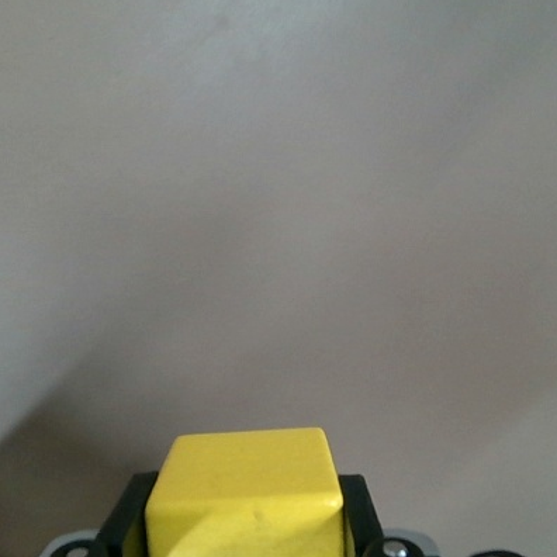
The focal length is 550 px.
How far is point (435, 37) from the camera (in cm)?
38.9
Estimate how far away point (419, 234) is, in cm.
43.3
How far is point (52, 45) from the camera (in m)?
0.35
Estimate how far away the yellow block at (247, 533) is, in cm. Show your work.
True size ≈ 4.7 cm
Edges: (149, 536), (343, 531)
Apparent size = sqrt((343 - 149)^2 + (536 - 531)^2) = 194 px
Distance = focal length * true size / apparent size = 550 * 4.7 / 194 = 13.3 cm
